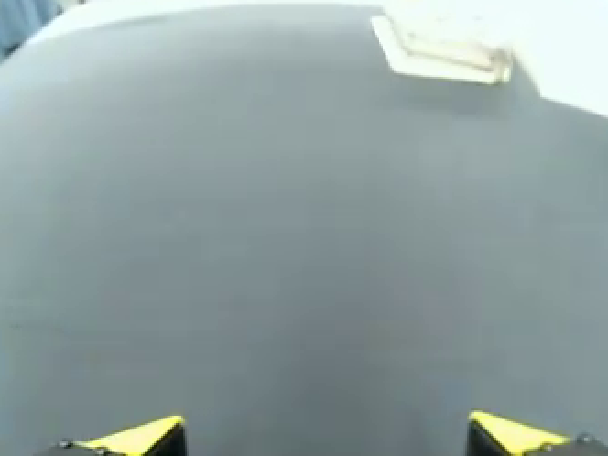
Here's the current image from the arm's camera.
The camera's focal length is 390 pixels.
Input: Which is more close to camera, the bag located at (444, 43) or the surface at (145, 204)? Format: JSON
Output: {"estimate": "surface at (145, 204)"}
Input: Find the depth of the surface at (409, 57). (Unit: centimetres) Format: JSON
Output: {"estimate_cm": 46.9}
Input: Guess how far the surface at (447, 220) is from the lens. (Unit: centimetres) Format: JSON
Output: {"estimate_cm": 27.6}
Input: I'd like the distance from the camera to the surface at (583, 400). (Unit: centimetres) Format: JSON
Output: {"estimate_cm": 18.1}
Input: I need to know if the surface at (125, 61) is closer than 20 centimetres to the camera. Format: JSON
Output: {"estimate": false}
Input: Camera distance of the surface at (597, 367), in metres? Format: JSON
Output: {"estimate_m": 0.195}
